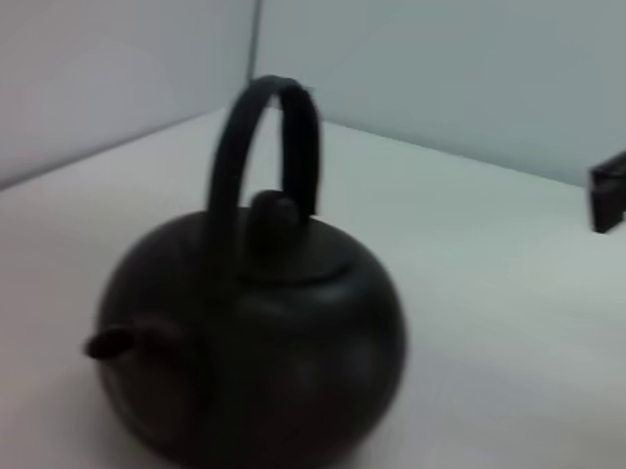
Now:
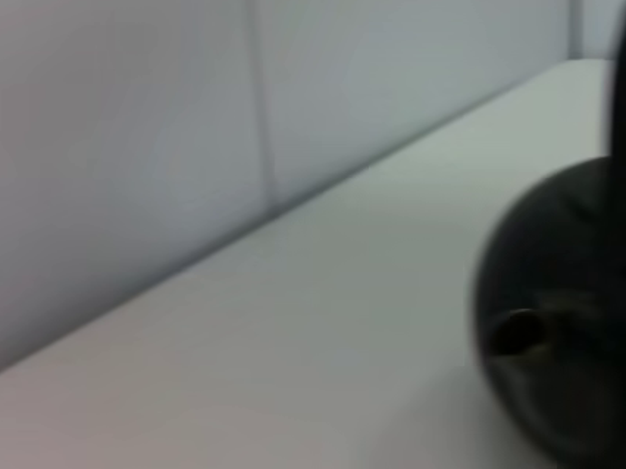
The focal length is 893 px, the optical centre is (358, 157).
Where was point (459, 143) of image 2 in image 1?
[127, 165]
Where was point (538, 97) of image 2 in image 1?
[208, 131]
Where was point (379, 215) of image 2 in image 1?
[37, 226]
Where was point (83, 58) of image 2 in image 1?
out of view
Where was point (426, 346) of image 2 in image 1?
[57, 350]
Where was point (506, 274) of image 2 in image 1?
[124, 297]
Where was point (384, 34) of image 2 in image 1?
[68, 56]
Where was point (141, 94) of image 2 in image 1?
out of view
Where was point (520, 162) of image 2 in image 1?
[178, 191]
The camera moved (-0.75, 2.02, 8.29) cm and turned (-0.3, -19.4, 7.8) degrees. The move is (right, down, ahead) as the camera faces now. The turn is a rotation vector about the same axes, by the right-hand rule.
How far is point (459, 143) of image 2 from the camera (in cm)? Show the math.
Match in image 1: (127, 165)
Lens distortion: small
With the camera's turn undone = (127, 165) rotated by (0.3, 19.4, -7.8) degrees = (436, 170)
Parallax in y = 170 - 143 = 27 px
Pixels from centre = 170 - 157 = 13 px
Depth = (focal length * move down - pixels from centre * move ahead) / parallax = (893 * 2.02 - 13 * 8.29) / 27 = (1803.86 - 107.77) / 27 = 1696.09 / 27 = 62.8 cm
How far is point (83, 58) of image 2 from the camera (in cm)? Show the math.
Match in image 1: out of view, so can't triangulate
Depth ≈ 42.0 cm
